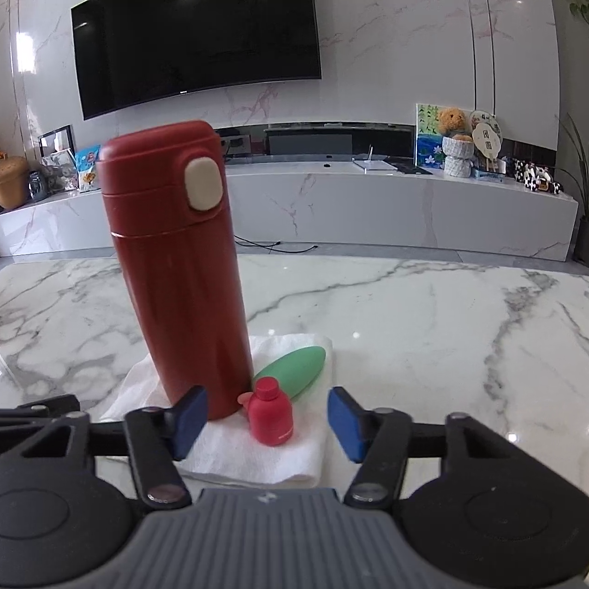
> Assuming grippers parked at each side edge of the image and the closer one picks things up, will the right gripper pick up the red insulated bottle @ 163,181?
no
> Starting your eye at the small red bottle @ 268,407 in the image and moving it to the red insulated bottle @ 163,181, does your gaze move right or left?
left
